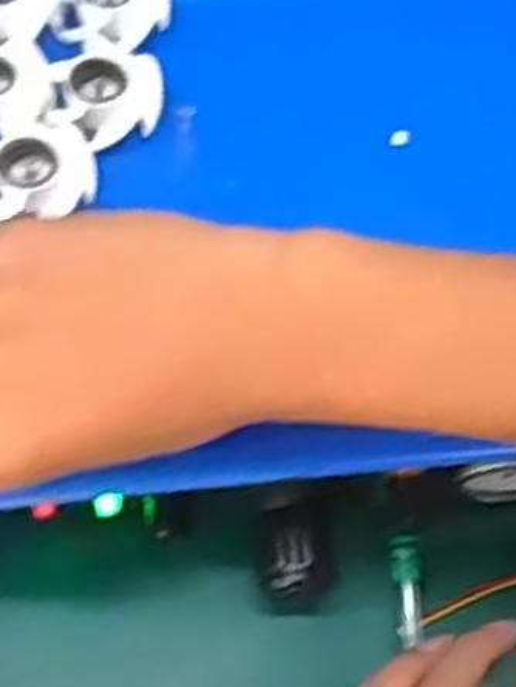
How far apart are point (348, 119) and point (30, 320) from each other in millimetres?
190

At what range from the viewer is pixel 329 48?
440 mm

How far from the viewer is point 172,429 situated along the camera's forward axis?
29.1cm

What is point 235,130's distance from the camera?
16.83 inches

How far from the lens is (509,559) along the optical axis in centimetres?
42.1

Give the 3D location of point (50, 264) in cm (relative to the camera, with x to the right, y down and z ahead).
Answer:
(-5.5, -2.1, 29.1)

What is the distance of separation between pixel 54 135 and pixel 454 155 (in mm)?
150

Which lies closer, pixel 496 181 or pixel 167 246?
pixel 167 246

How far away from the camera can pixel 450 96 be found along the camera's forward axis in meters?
0.426

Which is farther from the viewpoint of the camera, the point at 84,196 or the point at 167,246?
the point at 84,196

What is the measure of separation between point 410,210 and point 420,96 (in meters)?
0.049

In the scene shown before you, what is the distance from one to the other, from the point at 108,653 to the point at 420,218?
196 millimetres

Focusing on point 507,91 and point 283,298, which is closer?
point 283,298

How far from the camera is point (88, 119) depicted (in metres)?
0.410

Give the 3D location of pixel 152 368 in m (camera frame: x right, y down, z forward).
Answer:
(-0.028, 0.006, 0.286)

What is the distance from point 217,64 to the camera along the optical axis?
0.439 metres

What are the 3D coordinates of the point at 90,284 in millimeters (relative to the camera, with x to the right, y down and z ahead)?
(-44, -15, 287)

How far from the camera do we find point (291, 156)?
423 mm

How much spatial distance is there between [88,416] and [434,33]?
0.771 ft

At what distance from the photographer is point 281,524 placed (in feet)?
1.294

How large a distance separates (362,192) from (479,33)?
0.267ft
